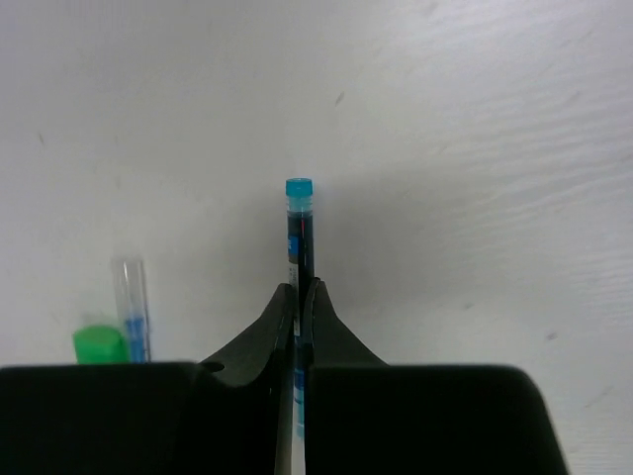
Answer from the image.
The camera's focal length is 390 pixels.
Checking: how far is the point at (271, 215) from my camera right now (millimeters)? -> 167 millimeters
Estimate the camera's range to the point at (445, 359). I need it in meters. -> 0.170 meters
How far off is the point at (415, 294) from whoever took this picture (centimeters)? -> 16.4 centimeters
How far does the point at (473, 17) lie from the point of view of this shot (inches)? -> 5.2 inches
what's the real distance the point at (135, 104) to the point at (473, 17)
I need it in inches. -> 5.3 inches
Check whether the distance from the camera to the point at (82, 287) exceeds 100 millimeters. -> yes
